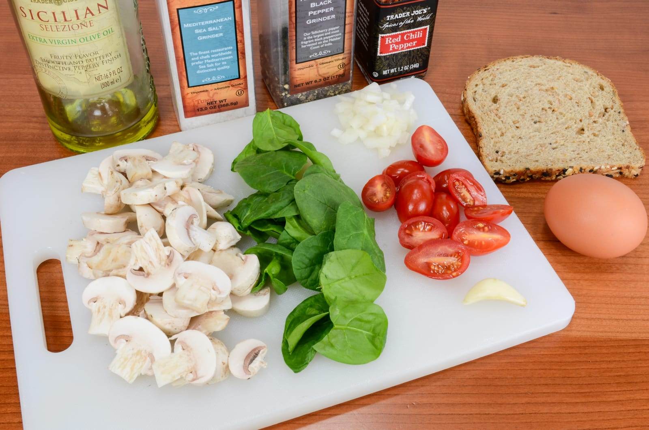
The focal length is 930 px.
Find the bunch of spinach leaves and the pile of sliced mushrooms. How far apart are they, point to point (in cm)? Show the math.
Bunch of spinach leaves: pixel (312, 244), depth ≈ 53.5 cm
Pile of sliced mushrooms: pixel (167, 269), depth ≈ 52.8 cm
Gap in the image plane ≈ 8.3 cm
Depth gap = 53.5 - 52.8 = 0.7 cm
Total distance = √(gap in the image plane² + depth gap²) = √(8.3² + 0.7²) = 8.3 cm
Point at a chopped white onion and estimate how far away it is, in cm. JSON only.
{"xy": [375, 117], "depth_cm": 63.1}
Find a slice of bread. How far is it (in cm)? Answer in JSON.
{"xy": [549, 121], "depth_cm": 66.7}
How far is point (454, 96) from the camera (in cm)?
70.5
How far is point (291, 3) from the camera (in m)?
0.605
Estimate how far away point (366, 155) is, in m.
0.636
